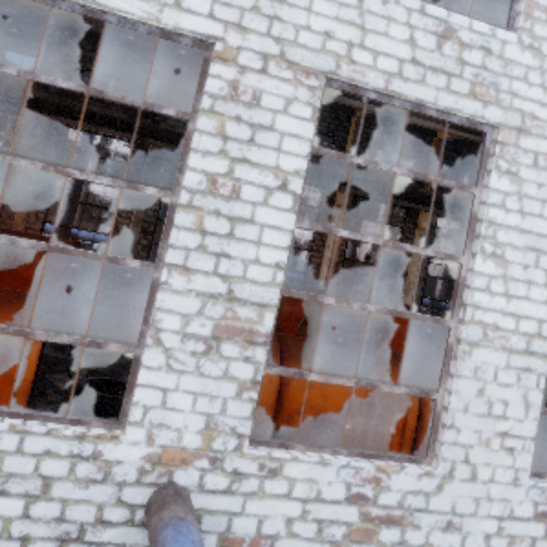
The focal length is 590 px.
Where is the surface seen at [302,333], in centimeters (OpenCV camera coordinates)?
(94, 179, 1992)

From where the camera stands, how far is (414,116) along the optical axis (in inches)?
360

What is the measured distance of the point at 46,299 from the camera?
1063 cm

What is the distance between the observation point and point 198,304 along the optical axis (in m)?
7.79

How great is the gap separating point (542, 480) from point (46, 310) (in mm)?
8485

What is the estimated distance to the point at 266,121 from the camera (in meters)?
7.67

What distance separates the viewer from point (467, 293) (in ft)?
29.5

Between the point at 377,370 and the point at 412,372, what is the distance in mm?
792

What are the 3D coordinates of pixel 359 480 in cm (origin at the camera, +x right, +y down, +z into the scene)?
(118, 275, 881)

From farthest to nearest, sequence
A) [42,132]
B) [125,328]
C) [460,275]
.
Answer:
[42,132], [125,328], [460,275]

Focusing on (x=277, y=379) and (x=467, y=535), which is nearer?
(x=467, y=535)

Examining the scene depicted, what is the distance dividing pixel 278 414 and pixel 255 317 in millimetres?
3959

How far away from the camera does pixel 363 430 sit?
39.4ft

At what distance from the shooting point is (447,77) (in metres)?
8.33

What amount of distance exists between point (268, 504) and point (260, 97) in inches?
213

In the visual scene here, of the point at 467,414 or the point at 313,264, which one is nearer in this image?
the point at 467,414

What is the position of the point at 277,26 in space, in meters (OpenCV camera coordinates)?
(0.05, -3.38, 7.50)

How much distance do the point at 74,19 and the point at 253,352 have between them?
16.8ft

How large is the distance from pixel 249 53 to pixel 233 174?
164 cm

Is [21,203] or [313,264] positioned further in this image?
[313,264]

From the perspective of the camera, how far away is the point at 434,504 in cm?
922

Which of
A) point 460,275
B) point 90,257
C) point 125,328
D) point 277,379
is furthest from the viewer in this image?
point 125,328

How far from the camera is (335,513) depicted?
28.8 feet
